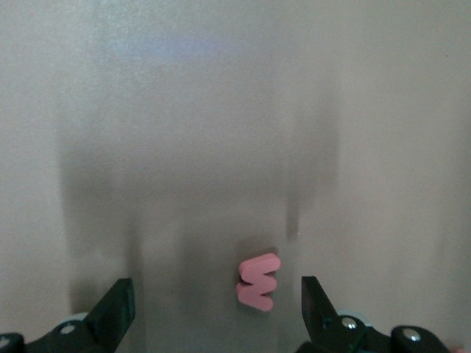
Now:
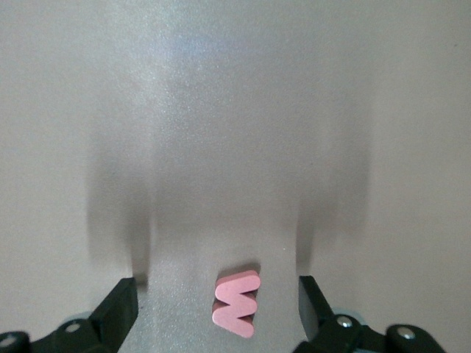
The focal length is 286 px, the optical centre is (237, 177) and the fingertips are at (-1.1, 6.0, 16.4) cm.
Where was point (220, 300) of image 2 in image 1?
[244, 280]
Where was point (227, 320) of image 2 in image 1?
[251, 297]
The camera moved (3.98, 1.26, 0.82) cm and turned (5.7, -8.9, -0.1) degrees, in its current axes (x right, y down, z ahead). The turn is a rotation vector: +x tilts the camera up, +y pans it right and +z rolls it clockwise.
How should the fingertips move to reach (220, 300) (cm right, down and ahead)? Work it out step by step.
In image 1: (244, 280)
Lens distortion: small
Corrected for the turn = (244, 280) rotated by (-5.7, 8.9, 0.1) degrees = (290, 316)
Shift in x = 290 - 220 = 70 px
Pixels from centre = 290 - 237 = 53 px
Depth = (focal length * move right - pixels from centre * move ahead) / shift = (286 * 3.98 - 53 * 0.82) / 70 = (1138.28 - 43.46) / 70 = 1094.82 / 70 = 15.6 cm
Right of the camera = (x - centre x) * depth / focal length = (220 - 237) * 15.6 / 286 = -0.9 cm
Down from the camera = (y - centre y) * depth / focal length = (300 - 177) * 15.6 / 286 = 6.7 cm
Offset = (right, down, depth) - fingertips = (-0.9, 6.7, 15.6) - (-1.1, 6.0, 16.4) = (0.2, 0.7, -0.8) cm
Between the fingers? yes
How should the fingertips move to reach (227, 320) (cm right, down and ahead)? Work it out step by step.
In image 1: (251, 297)
Lens distortion: small
Corrected for the turn = (251, 297) rotated by (-5.7, 8.9, 0.1) degrees = (298, 335)
Shift in x = 298 - 227 = 71 px
Pixels from centre = 298 - 237 = 61 px
Depth = (focal length * move right - pixels from centre * move ahead) / shift = (286 * 3.98 - 61 * 0.82) / 71 = (1138.28 - 50.02) / 71 = 1088.26 / 71 = 15.3 cm
Right of the camera = (x - centre x) * depth / focal length = (227 - 237) * 15.3 / 286 = -0.5 cm
Down from the camera = (y - centre y) * depth / focal length = (320 - 177) * 15.3 / 286 = 7.7 cm
Offset = (right, down, depth) - fingertips = (-0.5, 7.7, 15.3) - (-1.1, 6.0, 16.4) = (0.6, 1.7, -1.1) cm
Between the fingers? maybe
